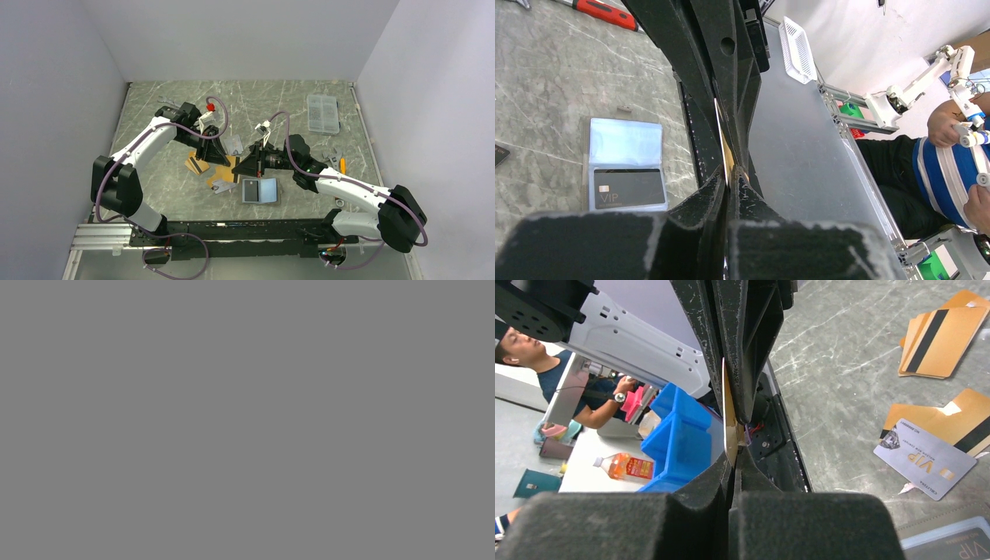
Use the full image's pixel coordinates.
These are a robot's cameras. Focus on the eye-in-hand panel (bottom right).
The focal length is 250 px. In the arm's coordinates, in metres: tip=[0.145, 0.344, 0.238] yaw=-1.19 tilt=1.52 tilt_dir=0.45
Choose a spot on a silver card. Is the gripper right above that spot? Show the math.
Silver card: pixel (924, 457)
Where the gripper would land: (902, 517)
Offset right in the image ≈ 0.041 m
Offset up in the image ≈ 0.052 m
Image right, in the arm's axes = (cos(yaw), sin(yaw)) = (cos(-1.19), sin(-1.19)) = (0.372, -0.928)
Image up, in the arm's axes = (-sin(yaw), cos(yaw)) = (0.928, 0.372)
Move = offset right × image right + offset up × image up = 0.041 × (0.372, -0.928) + 0.052 × (0.928, 0.372) = (0.064, -0.019) m
Goal = tip + move = (0.145, 0.344) + (0.064, -0.019) = (0.209, 0.325) m
Distance to move = √(0.064² + (-0.019)²) = 0.067 m
Lined up (within 0.02 m)? 0.067 ≥ 0.02, so no
